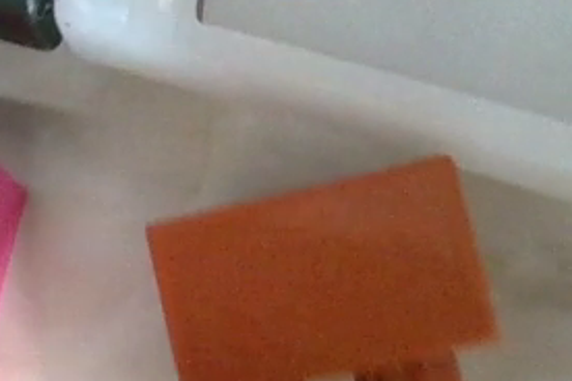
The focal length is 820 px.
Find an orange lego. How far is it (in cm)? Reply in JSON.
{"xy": [355, 274], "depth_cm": 8.0}
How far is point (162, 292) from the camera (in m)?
0.08
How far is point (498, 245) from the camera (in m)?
0.11
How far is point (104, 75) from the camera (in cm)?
11.8
